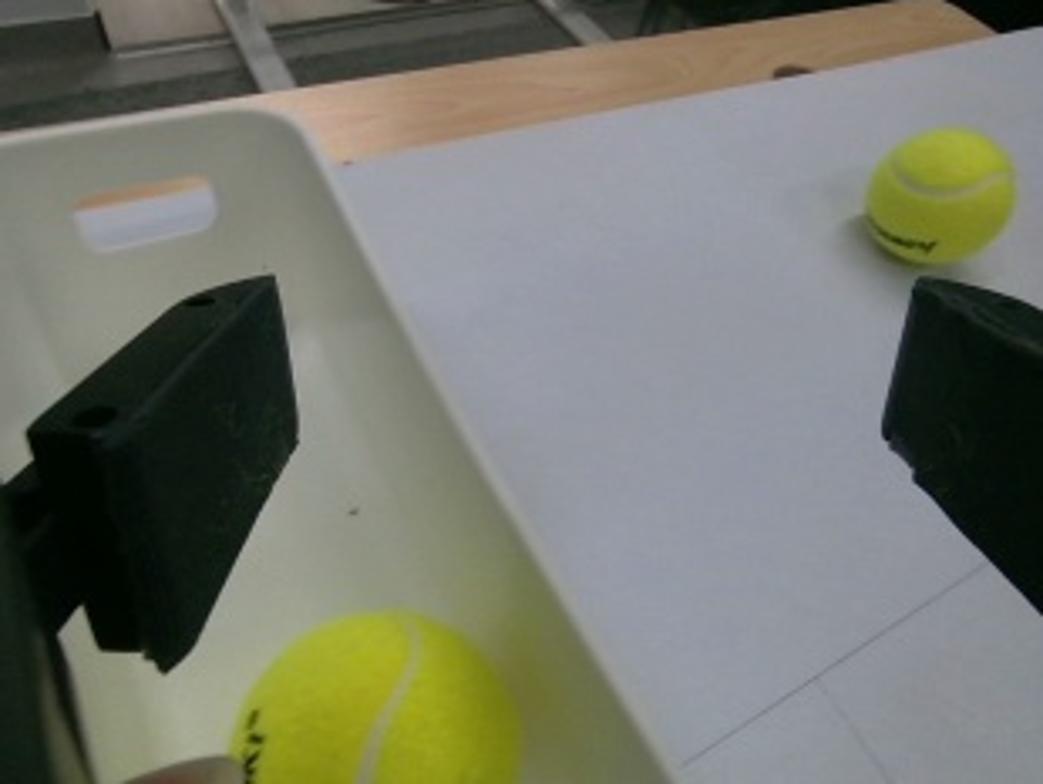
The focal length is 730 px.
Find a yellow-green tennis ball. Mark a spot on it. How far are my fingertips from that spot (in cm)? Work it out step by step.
Where the fingertips would meet: pixel (576, 348), depth ≈ 10.8 cm
Yellow-green tennis ball: pixel (943, 180), depth ≈ 33.6 cm
Forward = object depth - fingertip depth = 33.6 - 10.8 = 22.8 cm
Right of the fingertips ≈ 18.0 cm
Down from the fingertips ≈ -8.8 cm
Distance = sqrt(forward^2 + right^2 + down^2) = sqrt(22.8^2 + 18.0^2 + (-8.8)^2) = 30.4 cm
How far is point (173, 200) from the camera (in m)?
0.333
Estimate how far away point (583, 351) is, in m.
0.310
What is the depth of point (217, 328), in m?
0.083
